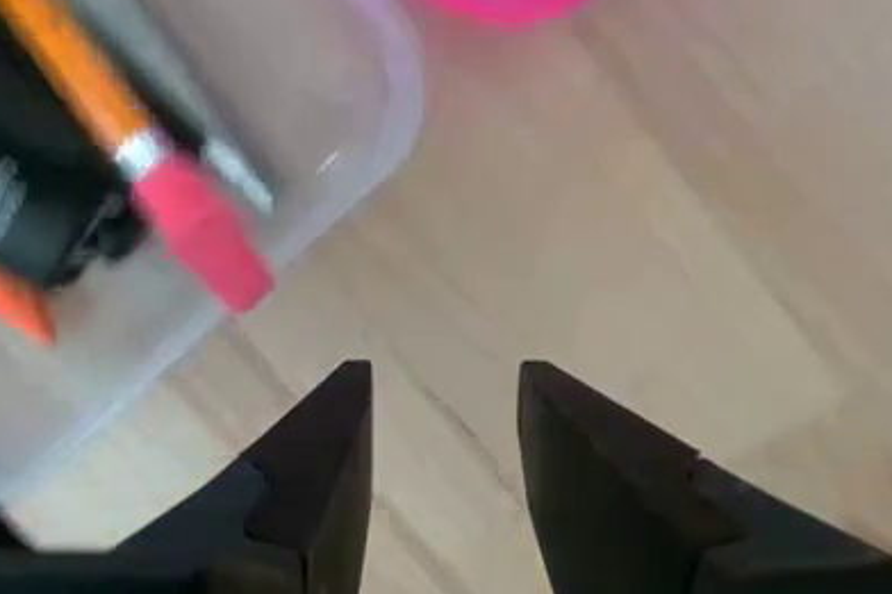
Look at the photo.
With respect to the gripper tips, the lateral displacement of the orange pencil located at (35, 14) is 7.6 centimetres to the left.
To line the gripper up with the orange pencil located at (35, 14) in its own frame, it must move 5.2 centimetres up.
From the lens, the orange pencil located at (35, 14) is about 13.4 centimetres away.
